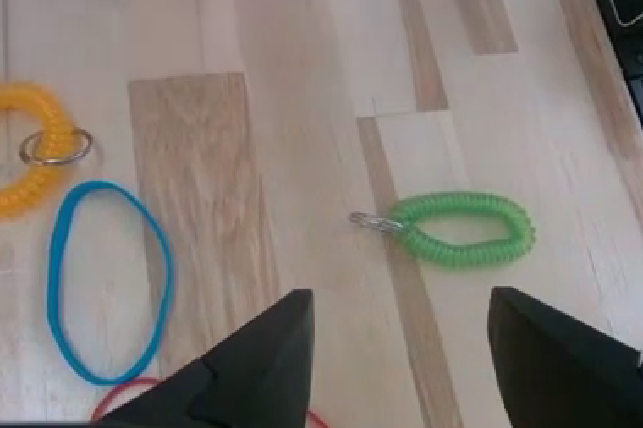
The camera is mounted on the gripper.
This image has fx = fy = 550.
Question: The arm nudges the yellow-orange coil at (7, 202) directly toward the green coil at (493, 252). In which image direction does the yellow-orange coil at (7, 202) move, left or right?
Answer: right

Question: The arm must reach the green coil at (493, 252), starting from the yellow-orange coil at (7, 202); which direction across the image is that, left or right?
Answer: right

